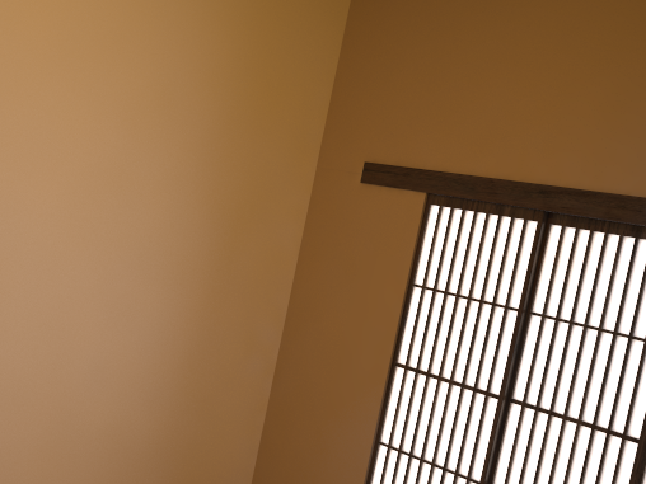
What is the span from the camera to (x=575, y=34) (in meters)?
4.82

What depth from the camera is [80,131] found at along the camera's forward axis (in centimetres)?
495

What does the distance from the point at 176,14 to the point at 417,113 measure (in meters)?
1.22

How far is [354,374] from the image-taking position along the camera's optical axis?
547 cm

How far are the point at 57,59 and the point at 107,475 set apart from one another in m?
1.98

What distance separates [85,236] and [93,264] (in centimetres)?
14

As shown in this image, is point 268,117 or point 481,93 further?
point 268,117

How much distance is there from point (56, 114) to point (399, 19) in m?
1.77

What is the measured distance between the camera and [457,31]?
17.4 feet

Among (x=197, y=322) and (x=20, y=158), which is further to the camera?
(x=197, y=322)

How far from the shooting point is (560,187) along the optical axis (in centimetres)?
475

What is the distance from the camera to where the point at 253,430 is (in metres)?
5.87

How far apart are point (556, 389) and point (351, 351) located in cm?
116

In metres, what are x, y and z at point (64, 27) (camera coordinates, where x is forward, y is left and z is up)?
(4.83, 1.12, 0.93)

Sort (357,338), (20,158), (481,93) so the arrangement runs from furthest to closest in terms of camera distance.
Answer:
(357,338) > (481,93) > (20,158)

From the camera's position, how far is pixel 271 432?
5851mm

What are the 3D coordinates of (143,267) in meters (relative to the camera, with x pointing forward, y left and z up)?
(5.27, 0.85, -0.12)

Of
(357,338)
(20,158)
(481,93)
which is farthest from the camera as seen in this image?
(357,338)

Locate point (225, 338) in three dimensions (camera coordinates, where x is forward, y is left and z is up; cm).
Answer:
(566, 49, -49)

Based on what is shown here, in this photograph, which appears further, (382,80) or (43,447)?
(382,80)

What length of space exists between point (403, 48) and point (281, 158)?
2.64 feet

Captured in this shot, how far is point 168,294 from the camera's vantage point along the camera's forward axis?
5.39m

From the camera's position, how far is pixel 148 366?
5.37 m
